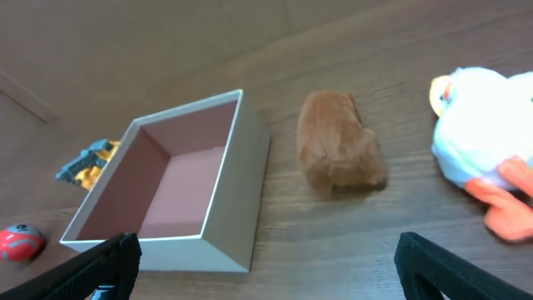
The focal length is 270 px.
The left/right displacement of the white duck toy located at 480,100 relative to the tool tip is 18 centimetres to the right.
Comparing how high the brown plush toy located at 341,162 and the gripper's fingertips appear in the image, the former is higher.
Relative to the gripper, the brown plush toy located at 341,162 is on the right.
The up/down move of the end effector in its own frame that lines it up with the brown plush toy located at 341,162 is 4 centimetres down.
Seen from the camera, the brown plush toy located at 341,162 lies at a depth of 25 centimetres.
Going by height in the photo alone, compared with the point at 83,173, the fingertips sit lower.
